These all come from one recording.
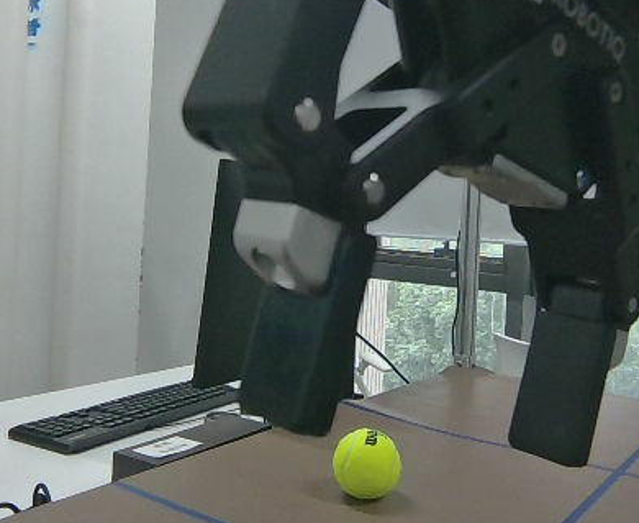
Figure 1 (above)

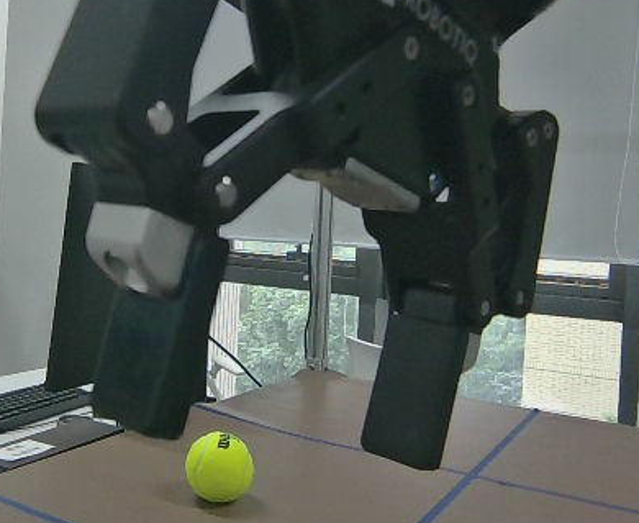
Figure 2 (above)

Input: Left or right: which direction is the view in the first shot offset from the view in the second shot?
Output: left
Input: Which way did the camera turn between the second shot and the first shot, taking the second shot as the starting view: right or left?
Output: left
